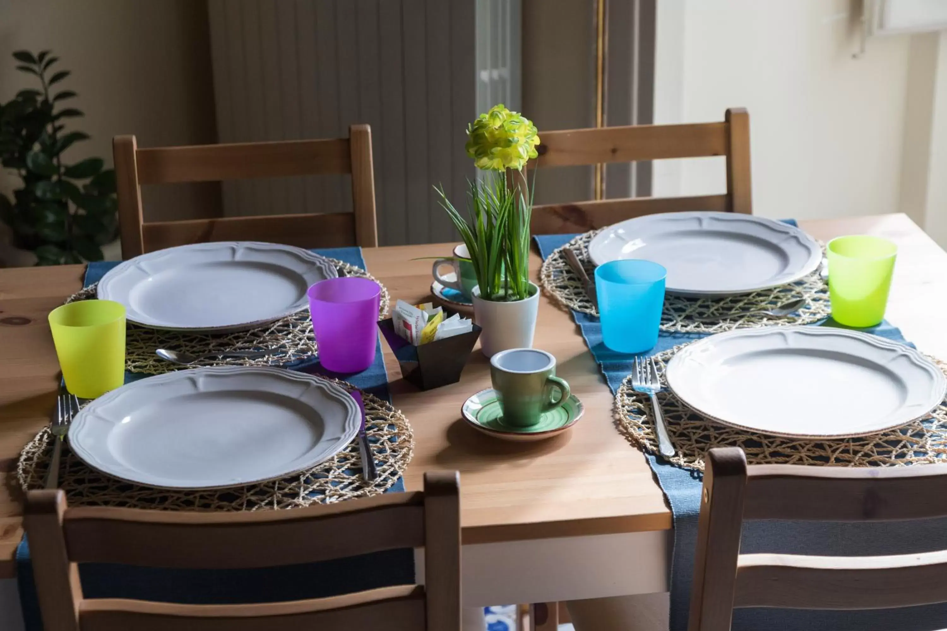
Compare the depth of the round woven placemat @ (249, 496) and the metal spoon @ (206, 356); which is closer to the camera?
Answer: the round woven placemat
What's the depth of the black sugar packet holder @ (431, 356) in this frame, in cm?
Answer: 165.7 centimetres
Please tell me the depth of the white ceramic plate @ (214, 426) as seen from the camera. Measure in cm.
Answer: 158.0 centimetres
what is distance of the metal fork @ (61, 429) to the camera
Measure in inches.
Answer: 61.6 inches
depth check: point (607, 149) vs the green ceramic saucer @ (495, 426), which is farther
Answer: point (607, 149)
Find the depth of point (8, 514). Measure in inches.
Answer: 56.8 inches
